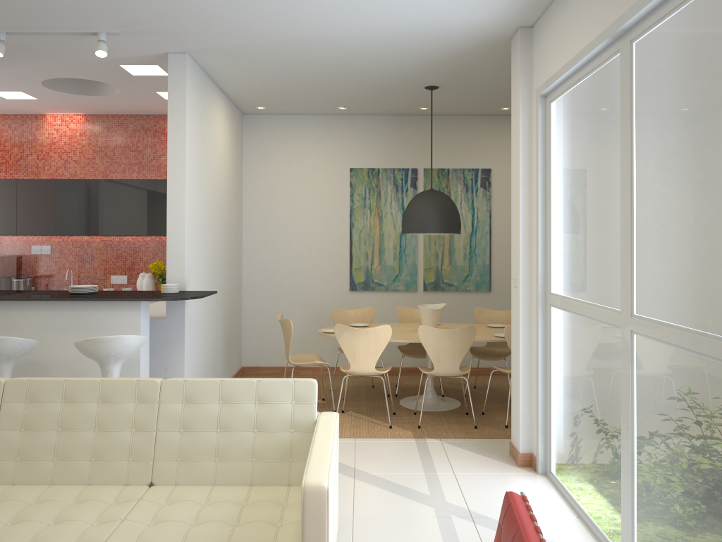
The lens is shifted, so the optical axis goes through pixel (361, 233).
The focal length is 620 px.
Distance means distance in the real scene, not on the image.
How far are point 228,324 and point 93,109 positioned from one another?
3087mm

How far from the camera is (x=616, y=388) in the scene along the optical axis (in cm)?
319

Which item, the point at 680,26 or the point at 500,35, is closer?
the point at 680,26

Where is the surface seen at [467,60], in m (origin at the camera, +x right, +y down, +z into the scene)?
(0.92, -1.50, 5.40)

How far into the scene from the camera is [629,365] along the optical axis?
119 inches

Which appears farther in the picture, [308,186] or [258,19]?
[308,186]

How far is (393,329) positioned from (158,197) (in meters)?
3.17

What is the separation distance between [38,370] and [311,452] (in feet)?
9.49

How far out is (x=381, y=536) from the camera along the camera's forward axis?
344 cm

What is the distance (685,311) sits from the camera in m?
2.52

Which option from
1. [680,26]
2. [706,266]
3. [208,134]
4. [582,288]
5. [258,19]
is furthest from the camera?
[208,134]

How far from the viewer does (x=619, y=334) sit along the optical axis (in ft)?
10.4

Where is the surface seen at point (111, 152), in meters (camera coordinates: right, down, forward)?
(-3.07, -1.01, 7.67)

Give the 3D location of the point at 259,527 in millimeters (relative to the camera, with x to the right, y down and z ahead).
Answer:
(-418, 1204, 2564)

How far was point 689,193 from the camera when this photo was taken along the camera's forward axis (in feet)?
8.18

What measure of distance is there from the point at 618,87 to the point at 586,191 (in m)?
0.67

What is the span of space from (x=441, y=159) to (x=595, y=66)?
422 cm

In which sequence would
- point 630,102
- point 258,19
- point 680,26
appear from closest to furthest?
point 680,26 < point 630,102 < point 258,19

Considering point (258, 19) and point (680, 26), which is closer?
point (680, 26)

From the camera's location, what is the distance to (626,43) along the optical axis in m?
3.06

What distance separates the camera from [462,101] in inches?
275

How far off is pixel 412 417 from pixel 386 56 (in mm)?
3255

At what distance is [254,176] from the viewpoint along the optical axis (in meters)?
7.67
